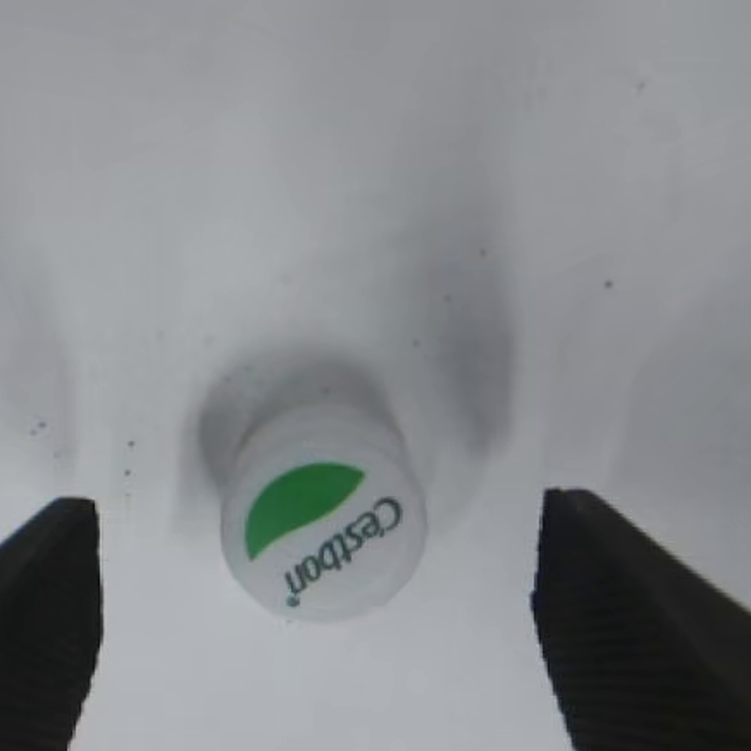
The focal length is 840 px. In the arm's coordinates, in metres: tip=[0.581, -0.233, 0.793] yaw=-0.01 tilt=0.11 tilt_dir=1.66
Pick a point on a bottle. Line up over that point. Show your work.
Bottle: at (322, 503)
Where the gripper would land: (324, 556)
Error right in the picture ≈ 0.000 m
Error up in the picture ≈ 0.009 m
Picture right, in the arm's axes = (cos(yaw), sin(yaw)) = (cos(-0.01), sin(-0.01)) = (1.000, -0.010)
Picture up, in the arm's axes = (-sin(yaw), cos(yaw)) = (0.010, 1.000)
Move = error right × picture right + error up × picture up = 0.000 × (1.000, -0.010) + 0.009 × (0.010, 1.000) = (0.000, 0.009) m
Target = tip + move = (0.581, -0.233) + (0.000, 0.009) = (0.581, -0.224) m
Length of the move = √(0.000² + 0.009²) = 0.009 m
Lined up to begin with (within 0.02 m)? 0.009 < 0.02, so yes
